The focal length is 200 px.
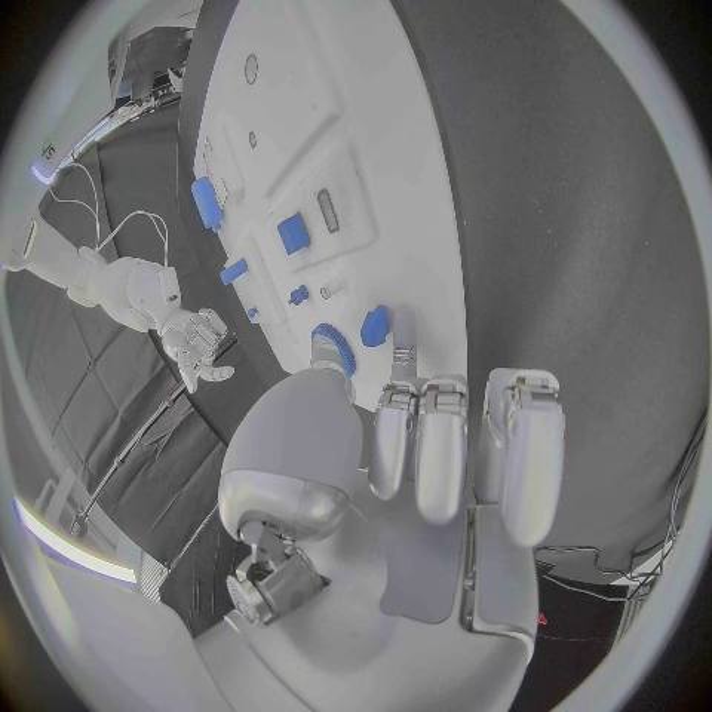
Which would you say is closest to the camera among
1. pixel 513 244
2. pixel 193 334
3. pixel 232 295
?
pixel 513 244

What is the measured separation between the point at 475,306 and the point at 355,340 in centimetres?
11.5

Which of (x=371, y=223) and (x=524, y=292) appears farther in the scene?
(x=371, y=223)

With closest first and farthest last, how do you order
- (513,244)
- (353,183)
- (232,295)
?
1. (513,244)
2. (353,183)
3. (232,295)

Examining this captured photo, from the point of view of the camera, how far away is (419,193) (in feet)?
0.30

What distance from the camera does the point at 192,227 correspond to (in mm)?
440

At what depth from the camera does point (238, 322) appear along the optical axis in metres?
0.53

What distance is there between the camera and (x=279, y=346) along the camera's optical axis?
1.184ft

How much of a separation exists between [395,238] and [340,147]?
0.06m

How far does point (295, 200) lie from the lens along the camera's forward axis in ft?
0.44

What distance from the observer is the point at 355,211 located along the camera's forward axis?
11.2 centimetres

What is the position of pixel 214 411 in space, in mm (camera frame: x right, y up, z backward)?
(-816, -248, -945)

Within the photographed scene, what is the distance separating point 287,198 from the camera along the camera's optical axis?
5.43 inches

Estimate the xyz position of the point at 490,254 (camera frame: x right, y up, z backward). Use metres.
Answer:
(0.070, 0.044, -0.088)

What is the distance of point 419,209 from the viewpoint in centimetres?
9.6

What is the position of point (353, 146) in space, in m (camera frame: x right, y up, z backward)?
(-0.003, 0.100, -0.094)

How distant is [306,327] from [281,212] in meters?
0.12

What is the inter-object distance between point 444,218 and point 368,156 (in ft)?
0.17

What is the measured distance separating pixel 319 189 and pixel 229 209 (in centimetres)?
20.8

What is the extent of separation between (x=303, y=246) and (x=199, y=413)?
3.781 ft

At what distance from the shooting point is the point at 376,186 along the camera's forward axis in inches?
4.01

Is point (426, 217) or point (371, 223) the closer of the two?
point (426, 217)

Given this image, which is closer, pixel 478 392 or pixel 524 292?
pixel 524 292
